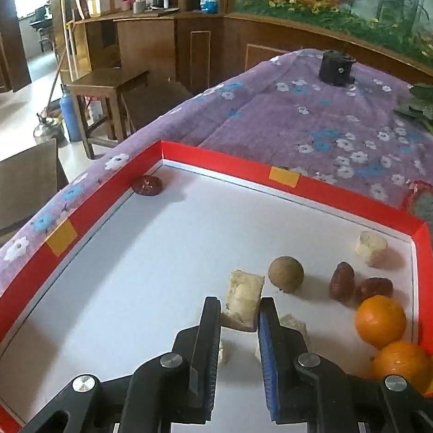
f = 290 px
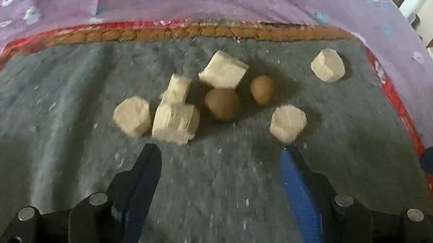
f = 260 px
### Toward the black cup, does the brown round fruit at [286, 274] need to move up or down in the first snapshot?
up

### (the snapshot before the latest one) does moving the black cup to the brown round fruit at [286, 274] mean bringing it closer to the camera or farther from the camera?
closer

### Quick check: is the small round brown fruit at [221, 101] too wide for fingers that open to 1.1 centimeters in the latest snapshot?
Yes

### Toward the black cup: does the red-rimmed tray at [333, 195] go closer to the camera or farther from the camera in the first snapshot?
farther

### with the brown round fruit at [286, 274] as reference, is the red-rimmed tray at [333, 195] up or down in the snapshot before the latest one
up

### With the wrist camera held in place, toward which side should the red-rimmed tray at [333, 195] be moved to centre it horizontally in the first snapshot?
left

